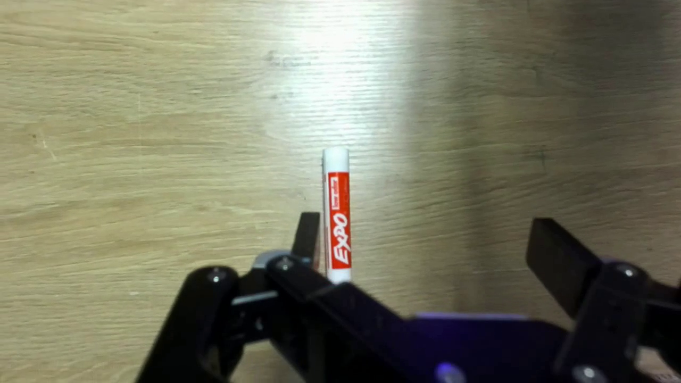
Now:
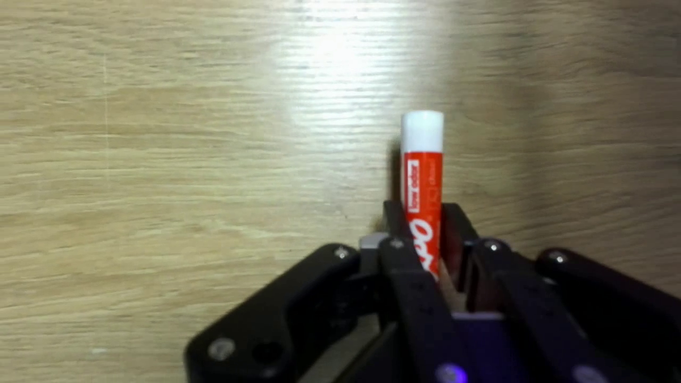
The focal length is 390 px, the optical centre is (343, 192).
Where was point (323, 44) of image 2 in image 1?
[287, 81]
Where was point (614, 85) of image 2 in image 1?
[491, 103]
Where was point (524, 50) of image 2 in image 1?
[427, 81]
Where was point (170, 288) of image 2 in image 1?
[183, 250]
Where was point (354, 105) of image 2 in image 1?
[309, 121]
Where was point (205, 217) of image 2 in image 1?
[207, 201]
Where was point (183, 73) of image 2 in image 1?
[192, 103]
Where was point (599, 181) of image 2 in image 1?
[483, 170]
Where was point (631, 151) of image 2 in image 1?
[505, 149]
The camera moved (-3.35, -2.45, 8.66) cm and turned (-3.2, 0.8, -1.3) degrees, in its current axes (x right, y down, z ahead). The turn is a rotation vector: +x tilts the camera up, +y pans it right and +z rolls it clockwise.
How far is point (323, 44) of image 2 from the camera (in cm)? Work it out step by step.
Match in image 1: (287, 81)
Lens distortion: small
Corrected for the turn = (287, 81) rotated by (3.2, -0.8, 1.3) degrees = (283, 55)
Shift in x = 283 - 323 = -40 px
Pixels from centre = 283 - 343 = -60 px
Depth = (focal length × move right - pixels from centre × move ahead) / shift = (390 × (-3.35) - (-60) × 8.66) / (-40) = (-1306.5 - (-519.6)) / (-40) = -786.9 / (-40) = 19.7 cm
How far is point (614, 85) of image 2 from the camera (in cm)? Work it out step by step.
Match in image 1: (491, 103)
Lens distortion: small
Corrected for the turn = (491, 103) rotated by (3.2, -0.8, 1.3) degrees = (489, 84)
Shift in x = 489 - 614 = -125 px
Pixels from centre = 489 - 343 = 146 px
Depth = (focal length × move right - pixels from centre × move ahead) / shift = (390 × (-3.35) - 146 × 8.66) / (-125) = (-1306.5 - 1264.36) / (-125) = -2570.86 / (-125) = 20.6 cm
